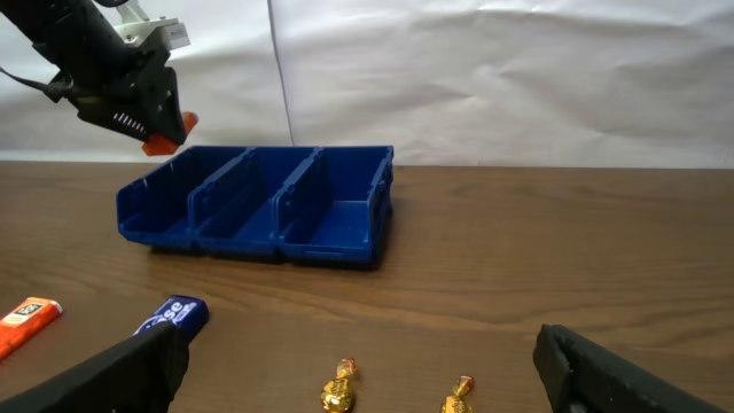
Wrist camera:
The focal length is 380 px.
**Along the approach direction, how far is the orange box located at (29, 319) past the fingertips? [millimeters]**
176 mm

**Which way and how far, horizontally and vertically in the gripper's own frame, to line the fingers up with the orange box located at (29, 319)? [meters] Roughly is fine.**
Left: 0.31 m, down: 0.18 m

